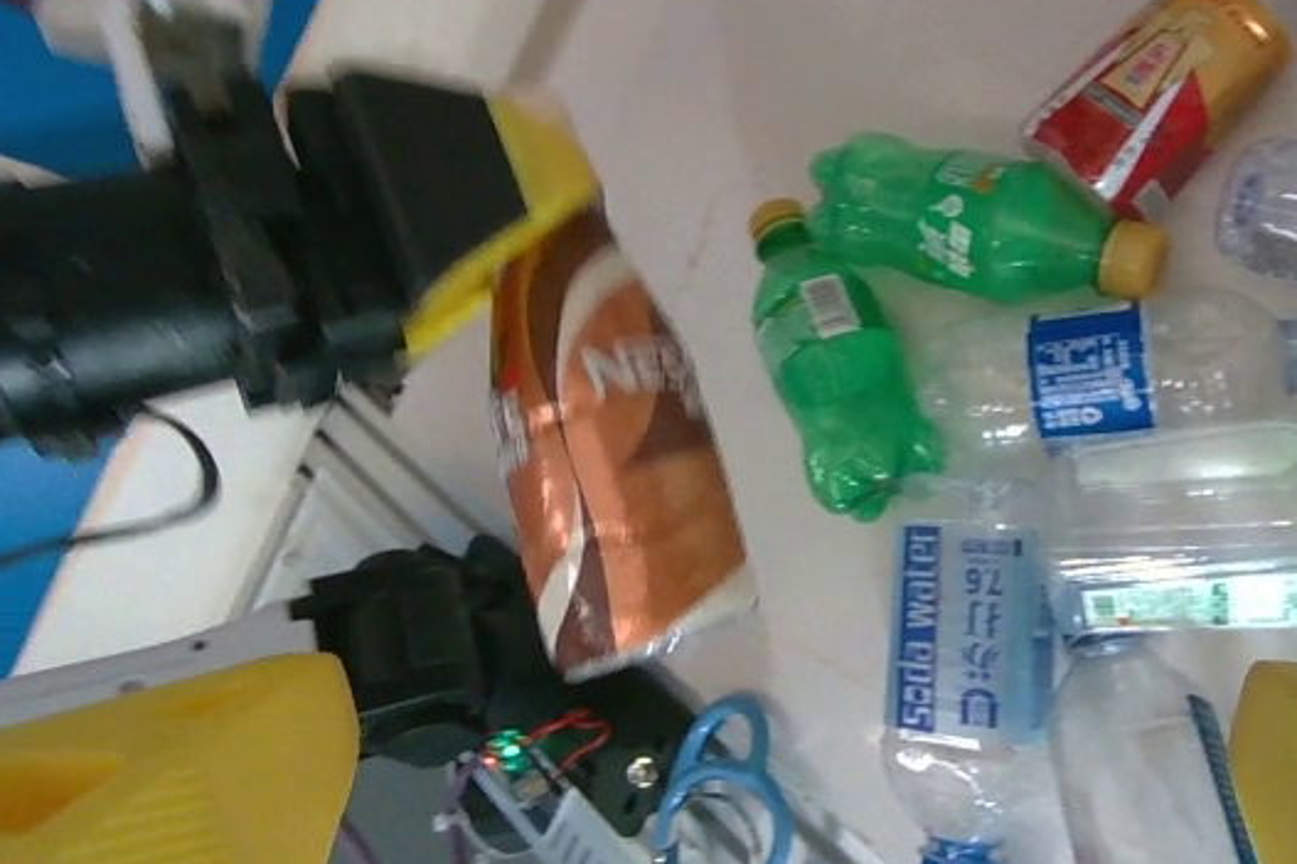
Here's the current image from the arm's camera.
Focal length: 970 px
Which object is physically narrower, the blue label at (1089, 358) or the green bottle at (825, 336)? The blue label
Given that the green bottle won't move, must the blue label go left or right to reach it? Left
